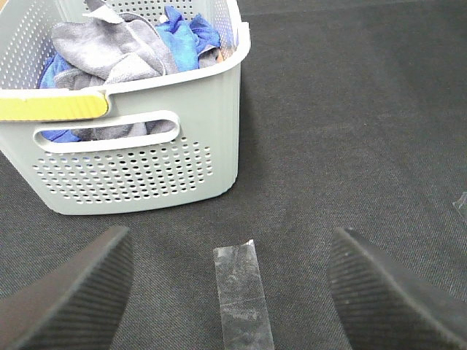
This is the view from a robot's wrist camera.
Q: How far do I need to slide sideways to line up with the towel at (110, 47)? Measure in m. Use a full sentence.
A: The off-center distance of the towel at (110, 47) from the gripper centerline is 0.144 m left.
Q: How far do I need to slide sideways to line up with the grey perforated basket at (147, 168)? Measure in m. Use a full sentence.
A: The off-center distance of the grey perforated basket at (147, 168) from the gripper centerline is 0.081 m left.
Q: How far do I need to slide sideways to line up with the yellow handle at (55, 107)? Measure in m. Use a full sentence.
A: The off-center distance of the yellow handle at (55, 107) from the gripper centerline is 0.132 m left.
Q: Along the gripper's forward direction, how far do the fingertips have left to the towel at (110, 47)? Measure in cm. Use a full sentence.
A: The along-axis distance from the fingertips to the towel at (110, 47) works out to 36.6 cm.
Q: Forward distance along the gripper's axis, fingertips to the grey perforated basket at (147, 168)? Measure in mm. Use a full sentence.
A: Projected onto the approach axis, the distance from the fingertips to the grey perforated basket at (147, 168) comes to 232 mm.
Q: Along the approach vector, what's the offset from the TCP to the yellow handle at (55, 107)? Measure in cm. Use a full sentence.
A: Along the gripper's pointing direction, the yellow handle at (55, 107) lies ahead of the fingertips by 17.1 cm.
